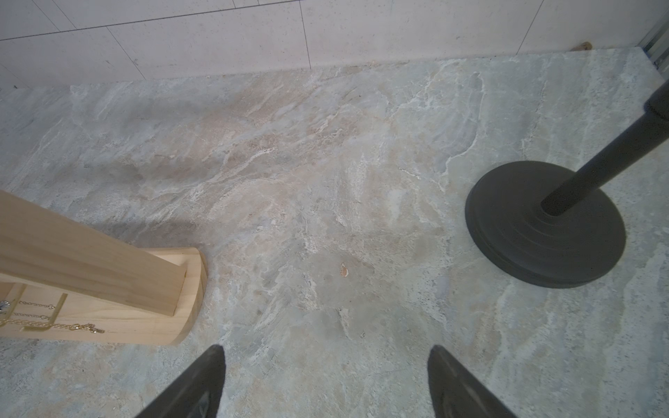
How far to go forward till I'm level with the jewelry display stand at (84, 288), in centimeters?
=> 5.2
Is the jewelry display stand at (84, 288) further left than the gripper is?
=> yes
